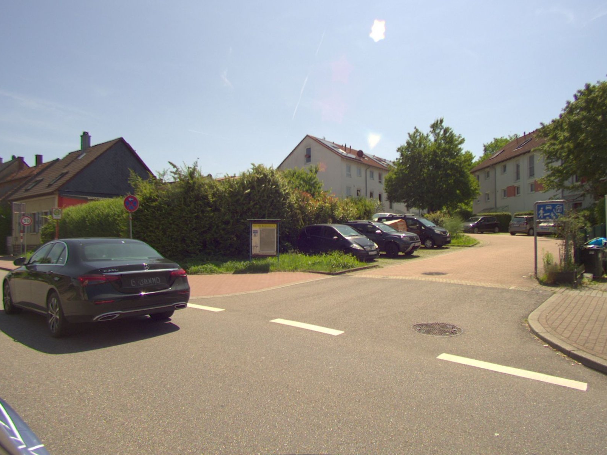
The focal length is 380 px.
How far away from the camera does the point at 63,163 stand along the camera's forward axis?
116ft

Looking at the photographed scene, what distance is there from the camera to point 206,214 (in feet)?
48.6

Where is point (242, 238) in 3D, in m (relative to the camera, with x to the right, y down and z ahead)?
(-2.55, 0.47, 16.01)

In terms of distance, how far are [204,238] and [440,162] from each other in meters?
30.4

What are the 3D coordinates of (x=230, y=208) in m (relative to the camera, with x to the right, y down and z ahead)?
(-2.95, -0.74, 15.29)

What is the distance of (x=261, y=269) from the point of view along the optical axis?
13356mm

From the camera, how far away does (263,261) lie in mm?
14596

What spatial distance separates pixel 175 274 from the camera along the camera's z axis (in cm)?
520

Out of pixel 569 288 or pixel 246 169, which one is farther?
pixel 246 169

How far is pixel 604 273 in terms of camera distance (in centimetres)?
1069

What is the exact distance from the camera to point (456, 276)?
10.5 m

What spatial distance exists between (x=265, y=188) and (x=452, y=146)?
106 ft

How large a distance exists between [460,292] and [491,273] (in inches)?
131

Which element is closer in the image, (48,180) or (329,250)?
(329,250)

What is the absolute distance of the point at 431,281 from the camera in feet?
32.6

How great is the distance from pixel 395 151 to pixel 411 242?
27.7 meters

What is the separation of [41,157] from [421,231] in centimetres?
4084

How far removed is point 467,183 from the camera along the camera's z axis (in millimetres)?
37856

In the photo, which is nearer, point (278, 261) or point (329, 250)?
point (278, 261)

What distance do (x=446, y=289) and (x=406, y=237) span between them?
27.3ft

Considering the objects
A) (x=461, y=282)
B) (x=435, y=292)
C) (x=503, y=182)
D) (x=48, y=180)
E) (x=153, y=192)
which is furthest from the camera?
(x=503, y=182)

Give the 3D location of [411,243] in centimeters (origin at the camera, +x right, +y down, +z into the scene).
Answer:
(481, 68, 1686)

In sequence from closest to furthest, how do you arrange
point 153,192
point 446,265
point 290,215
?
point 446,265, point 153,192, point 290,215
